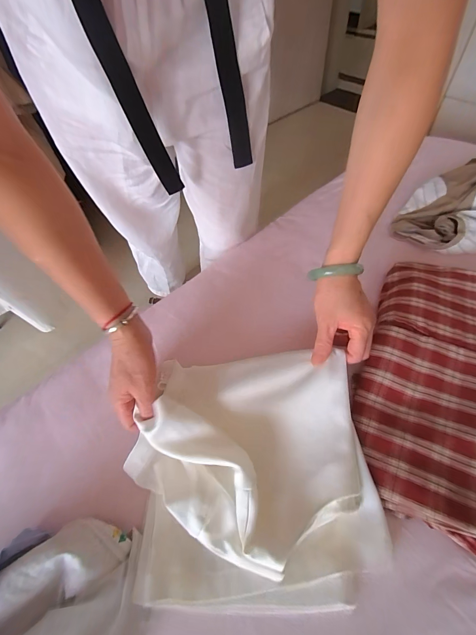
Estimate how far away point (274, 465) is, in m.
0.286
